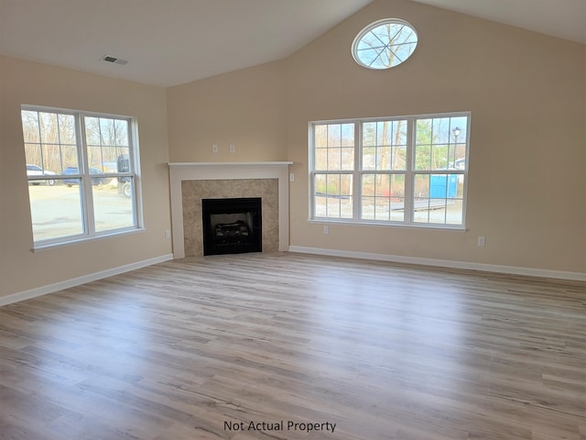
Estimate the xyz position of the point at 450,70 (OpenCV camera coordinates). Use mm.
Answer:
(1941, -1840, 4867)

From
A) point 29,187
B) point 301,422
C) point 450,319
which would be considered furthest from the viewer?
point 29,187

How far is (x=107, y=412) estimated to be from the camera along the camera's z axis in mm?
2201

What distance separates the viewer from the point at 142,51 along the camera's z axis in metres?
4.39

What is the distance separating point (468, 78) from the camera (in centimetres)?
479

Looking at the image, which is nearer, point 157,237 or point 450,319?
point 450,319

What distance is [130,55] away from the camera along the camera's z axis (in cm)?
439

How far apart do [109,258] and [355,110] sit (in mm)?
3784

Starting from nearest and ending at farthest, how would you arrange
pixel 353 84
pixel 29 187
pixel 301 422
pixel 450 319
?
1. pixel 301 422
2. pixel 450 319
3. pixel 29 187
4. pixel 353 84

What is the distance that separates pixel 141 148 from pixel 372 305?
366cm

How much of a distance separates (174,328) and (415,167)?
3.67 meters

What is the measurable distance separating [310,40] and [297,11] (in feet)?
3.46

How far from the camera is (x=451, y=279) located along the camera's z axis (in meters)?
4.67

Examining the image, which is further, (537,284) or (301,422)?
(537,284)

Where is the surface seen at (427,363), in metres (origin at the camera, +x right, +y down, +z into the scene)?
(0.92, 0.98, 2.72)

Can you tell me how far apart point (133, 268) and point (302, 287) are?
2401 mm

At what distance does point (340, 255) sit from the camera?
589 centimetres

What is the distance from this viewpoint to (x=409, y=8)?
4953 millimetres

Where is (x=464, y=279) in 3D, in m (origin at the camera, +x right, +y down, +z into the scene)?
(2.02, 0.70, 4.67)

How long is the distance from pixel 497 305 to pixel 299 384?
235cm

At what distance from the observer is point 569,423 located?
6.84 ft

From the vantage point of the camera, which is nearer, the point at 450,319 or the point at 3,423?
the point at 3,423

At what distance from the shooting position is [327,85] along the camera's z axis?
5.61 m
